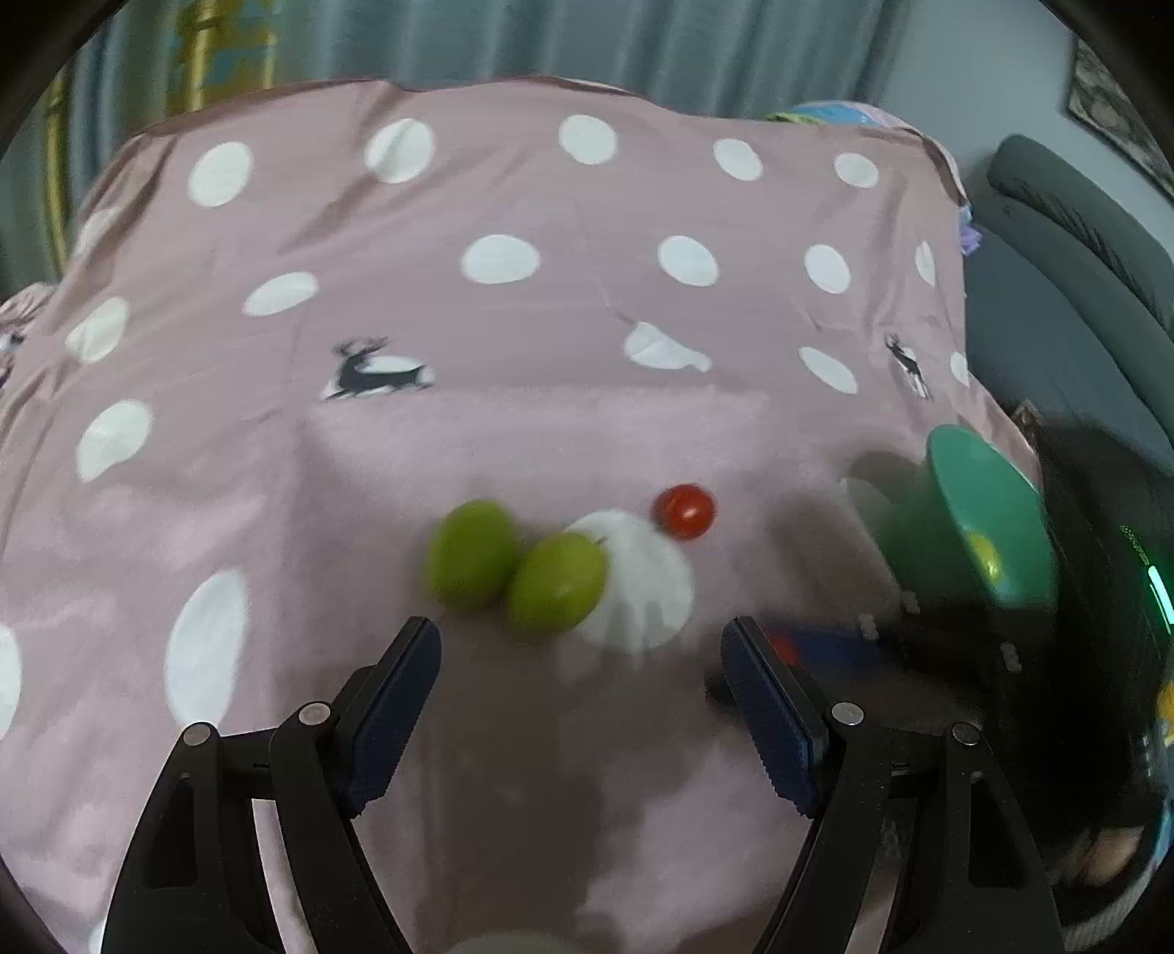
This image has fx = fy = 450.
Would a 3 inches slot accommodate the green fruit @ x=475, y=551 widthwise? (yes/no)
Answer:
Yes
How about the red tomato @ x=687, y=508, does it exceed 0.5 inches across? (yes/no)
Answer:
Yes
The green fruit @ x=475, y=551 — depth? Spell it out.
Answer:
Six inches
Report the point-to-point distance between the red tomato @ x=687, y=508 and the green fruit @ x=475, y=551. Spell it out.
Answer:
Four inches
